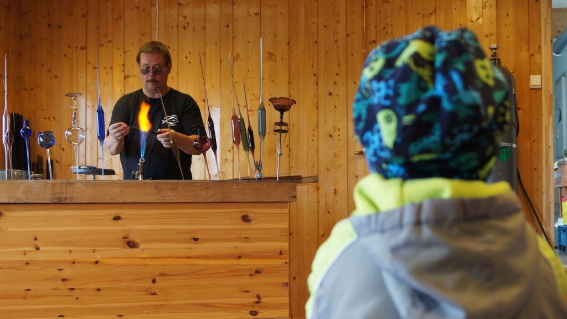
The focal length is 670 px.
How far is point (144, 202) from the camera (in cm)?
261.5
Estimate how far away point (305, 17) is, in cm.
474.0
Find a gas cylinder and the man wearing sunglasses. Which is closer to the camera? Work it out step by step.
Gas cylinder: at (506, 136), depth ≈ 425.0 cm
Man wearing sunglasses: at (158, 119), depth ≈ 350.4 cm
Compare the depths: 350.4 < 425.0
Answer: man wearing sunglasses
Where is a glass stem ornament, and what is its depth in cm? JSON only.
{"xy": [261, 119], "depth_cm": 307.1}
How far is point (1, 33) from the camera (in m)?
4.644
